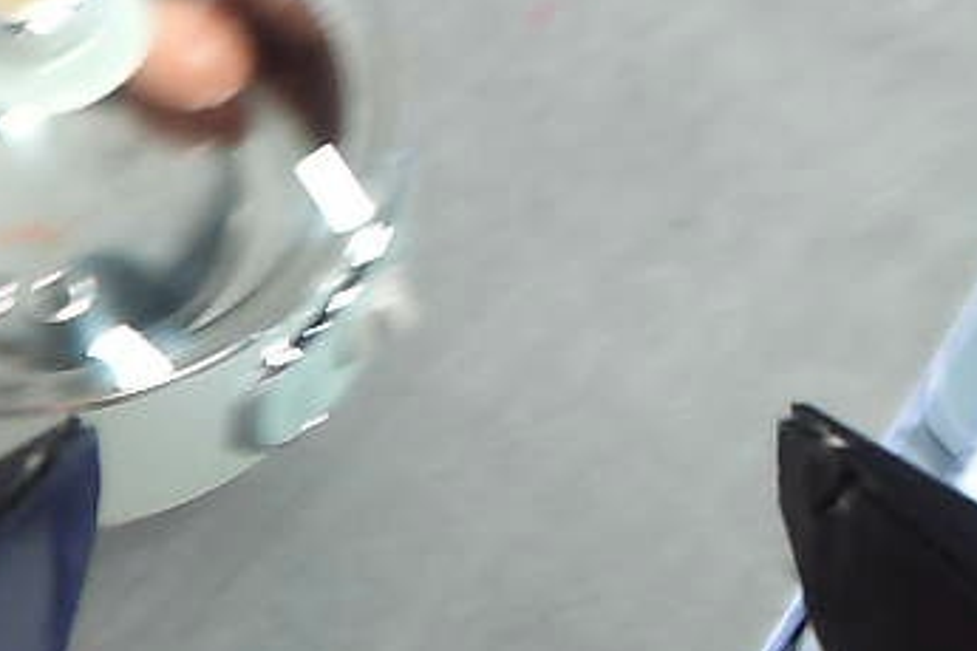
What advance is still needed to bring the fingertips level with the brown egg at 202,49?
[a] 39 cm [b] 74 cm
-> a
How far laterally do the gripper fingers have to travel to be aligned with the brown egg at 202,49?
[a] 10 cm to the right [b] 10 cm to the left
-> b
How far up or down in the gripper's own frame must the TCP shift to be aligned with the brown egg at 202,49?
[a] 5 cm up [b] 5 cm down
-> b
